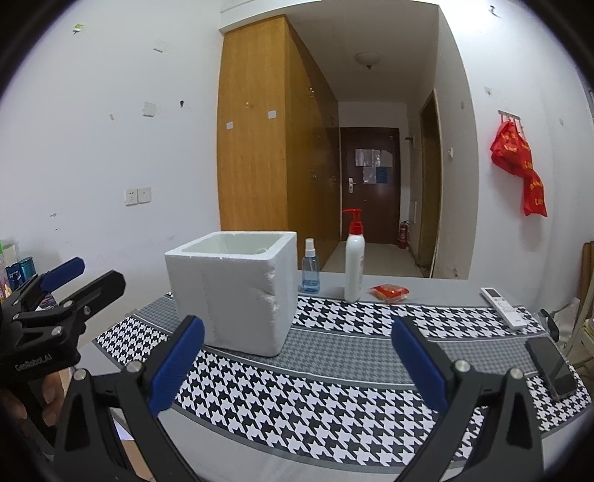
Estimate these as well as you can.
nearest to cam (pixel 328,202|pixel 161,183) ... Pixel 161,183
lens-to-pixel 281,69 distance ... 1.26 meters
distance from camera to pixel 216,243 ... 0.44 meters
